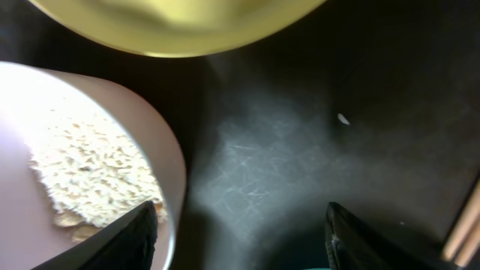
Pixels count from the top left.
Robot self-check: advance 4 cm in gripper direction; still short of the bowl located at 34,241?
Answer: no
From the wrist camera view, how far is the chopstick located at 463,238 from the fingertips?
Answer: 12.1 cm
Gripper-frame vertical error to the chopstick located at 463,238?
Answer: down by 3.0 cm
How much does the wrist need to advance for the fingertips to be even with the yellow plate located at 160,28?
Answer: 4.9 cm
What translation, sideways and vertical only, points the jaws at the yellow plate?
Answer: left by 3.5 cm, then up by 6.9 cm
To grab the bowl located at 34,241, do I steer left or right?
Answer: left
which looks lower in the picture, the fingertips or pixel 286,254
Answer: pixel 286,254
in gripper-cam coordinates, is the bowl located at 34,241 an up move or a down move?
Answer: down
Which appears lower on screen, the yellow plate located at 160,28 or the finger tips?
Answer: the finger tips
